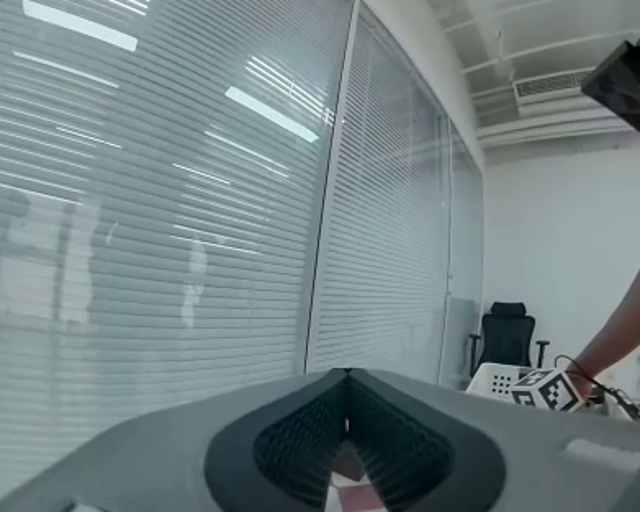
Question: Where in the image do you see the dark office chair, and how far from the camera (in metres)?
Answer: x=508, y=326, 1.89 metres

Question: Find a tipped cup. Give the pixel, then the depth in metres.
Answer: This photo doesn't show any tipped cup.

